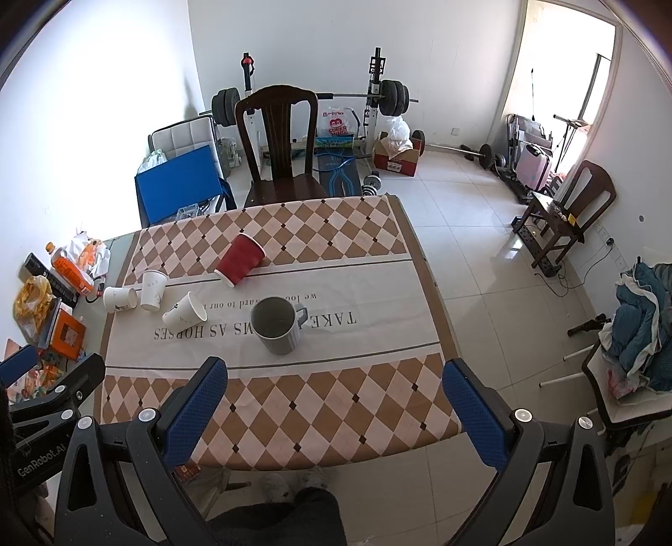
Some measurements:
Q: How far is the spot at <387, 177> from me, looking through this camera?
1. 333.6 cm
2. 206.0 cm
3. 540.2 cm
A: 2
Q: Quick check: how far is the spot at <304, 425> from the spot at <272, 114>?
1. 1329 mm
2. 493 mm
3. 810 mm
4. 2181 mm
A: 1
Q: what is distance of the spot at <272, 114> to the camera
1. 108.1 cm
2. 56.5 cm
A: 1
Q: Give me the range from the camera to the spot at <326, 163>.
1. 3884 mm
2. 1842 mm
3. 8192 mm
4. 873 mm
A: 2
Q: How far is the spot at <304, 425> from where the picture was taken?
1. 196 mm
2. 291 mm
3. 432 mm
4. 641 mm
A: 3
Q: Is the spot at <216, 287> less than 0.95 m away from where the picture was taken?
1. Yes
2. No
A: 1
